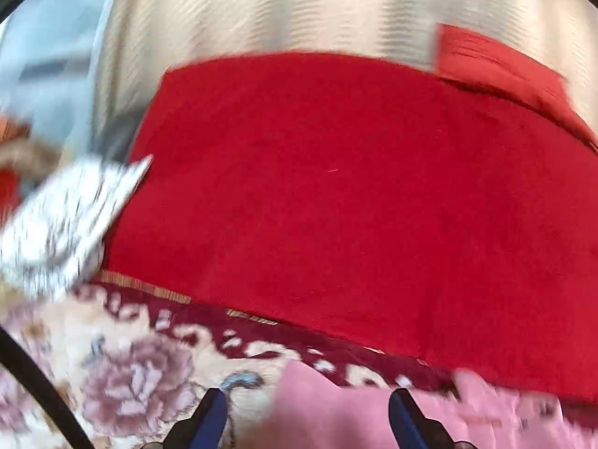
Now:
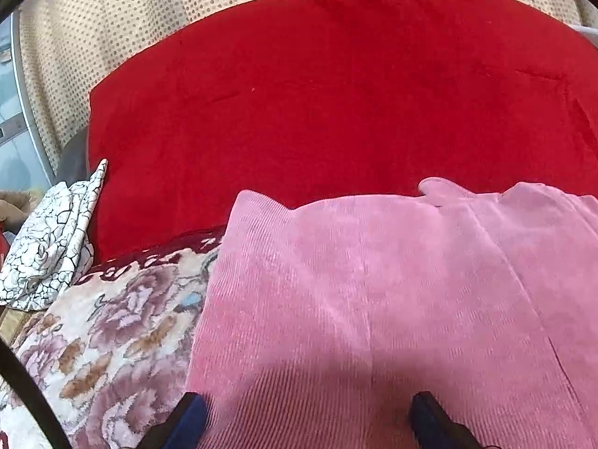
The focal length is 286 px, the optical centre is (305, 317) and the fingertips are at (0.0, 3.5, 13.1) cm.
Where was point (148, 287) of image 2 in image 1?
[156, 368]
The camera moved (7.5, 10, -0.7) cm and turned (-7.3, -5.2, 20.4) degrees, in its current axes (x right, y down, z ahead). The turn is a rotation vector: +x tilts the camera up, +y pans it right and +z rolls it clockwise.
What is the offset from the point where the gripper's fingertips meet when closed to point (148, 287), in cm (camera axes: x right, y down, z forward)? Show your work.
In image 1: (156, 368)
Lens distortion: too large to triangulate
Depth ≈ 29.6 cm
Right of the camera ≈ -18.4 cm
Down from the camera ≈ -3.5 cm
Offset = (right, down, depth) - fingertips = (-18.4, -3.5, 29.6) - (0.0, 3.5, 13.1) = (-18.4, -7.0, 16.5) cm
Between the fingers? no
